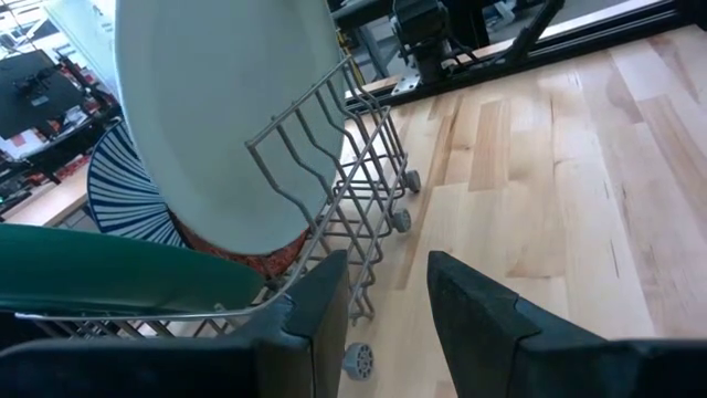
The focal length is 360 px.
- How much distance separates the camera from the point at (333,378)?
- Looks like 0.078 m.
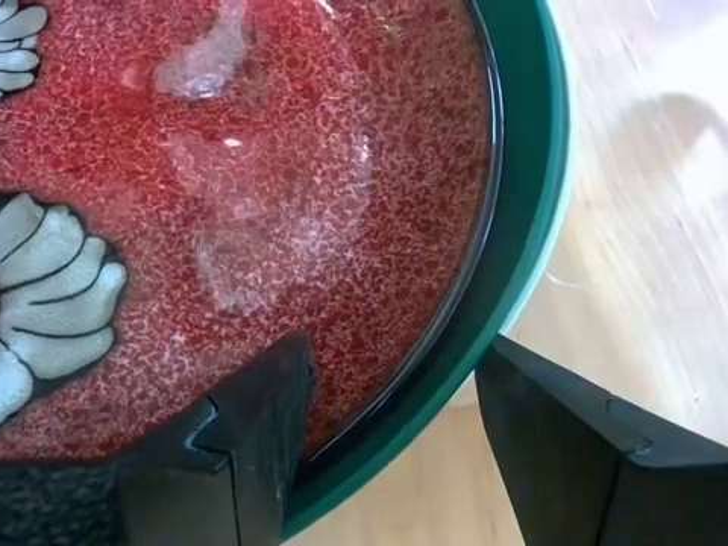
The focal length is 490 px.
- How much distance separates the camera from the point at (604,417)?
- Looks like 0.068 m.
